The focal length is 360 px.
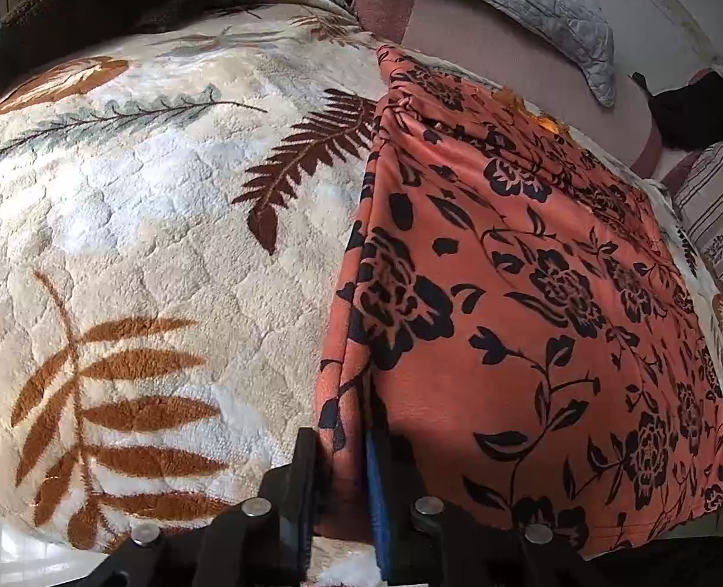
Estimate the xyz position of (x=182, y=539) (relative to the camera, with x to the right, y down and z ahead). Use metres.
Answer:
(-0.040, 0.054, 0.059)

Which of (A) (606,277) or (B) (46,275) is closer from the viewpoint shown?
(B) (46,275)

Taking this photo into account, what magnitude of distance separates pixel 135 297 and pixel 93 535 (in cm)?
9.6

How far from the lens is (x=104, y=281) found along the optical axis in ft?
0.405

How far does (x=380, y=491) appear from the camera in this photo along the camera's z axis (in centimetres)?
7.8

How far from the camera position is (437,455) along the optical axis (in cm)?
13.0

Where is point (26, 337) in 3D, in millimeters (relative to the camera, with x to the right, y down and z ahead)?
(-137, 12, 100)

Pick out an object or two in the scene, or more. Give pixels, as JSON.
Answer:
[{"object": "black cloth", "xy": [708, 111]}]

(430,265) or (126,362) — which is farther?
(430,265)

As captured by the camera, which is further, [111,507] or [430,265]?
[430,265]

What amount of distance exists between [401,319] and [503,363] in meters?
0.056

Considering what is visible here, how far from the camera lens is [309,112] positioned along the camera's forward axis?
0.240 meters

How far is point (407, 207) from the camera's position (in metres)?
0.197

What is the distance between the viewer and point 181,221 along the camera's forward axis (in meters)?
0.151

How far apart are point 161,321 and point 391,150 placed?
17.6cm

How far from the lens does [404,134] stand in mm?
254

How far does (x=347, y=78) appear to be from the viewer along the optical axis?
32.1 centimetres

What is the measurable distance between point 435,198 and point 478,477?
0.519 ft
